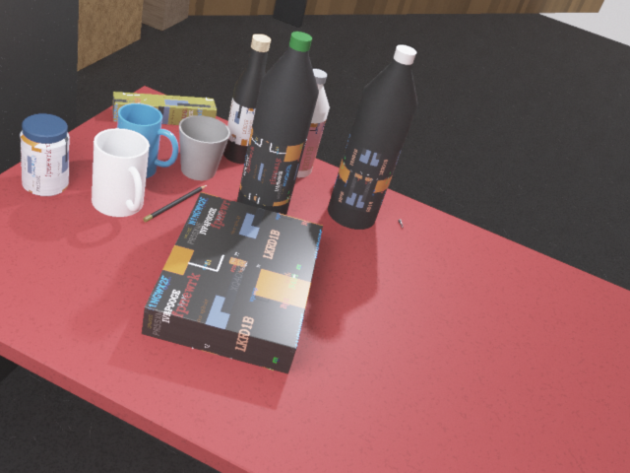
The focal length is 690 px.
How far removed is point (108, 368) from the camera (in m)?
0.85

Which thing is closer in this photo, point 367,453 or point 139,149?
point 367,453

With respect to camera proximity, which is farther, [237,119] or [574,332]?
[237,119]

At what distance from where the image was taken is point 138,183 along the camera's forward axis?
100.8 centimetres

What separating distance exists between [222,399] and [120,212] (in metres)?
0.37

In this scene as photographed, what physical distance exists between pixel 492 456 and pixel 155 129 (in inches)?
27.50

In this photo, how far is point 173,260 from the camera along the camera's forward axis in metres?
0.95

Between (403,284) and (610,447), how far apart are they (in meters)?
0.37

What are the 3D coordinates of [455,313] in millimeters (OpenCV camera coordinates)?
(217, 120, 1079)

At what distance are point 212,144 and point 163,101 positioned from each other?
217 mm

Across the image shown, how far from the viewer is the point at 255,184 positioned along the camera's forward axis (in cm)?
109.5

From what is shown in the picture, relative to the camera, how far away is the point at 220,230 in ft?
3.35

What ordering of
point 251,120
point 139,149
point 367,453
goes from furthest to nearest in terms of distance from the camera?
point 251,120, point 139,149, point 367,453

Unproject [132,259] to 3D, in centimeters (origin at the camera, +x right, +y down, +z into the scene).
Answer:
(-26.6, 3.4, 100.4)

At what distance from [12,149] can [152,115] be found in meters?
0.40

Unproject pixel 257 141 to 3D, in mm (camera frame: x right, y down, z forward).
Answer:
(-88, -145, 1056)

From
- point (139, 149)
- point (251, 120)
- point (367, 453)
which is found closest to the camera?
point (367, 453)

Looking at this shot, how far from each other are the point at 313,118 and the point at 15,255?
1.745ft

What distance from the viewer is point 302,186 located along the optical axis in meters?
1.25

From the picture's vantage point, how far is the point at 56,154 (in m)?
1.02

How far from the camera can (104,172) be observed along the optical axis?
3.352ft

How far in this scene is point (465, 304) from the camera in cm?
110.2
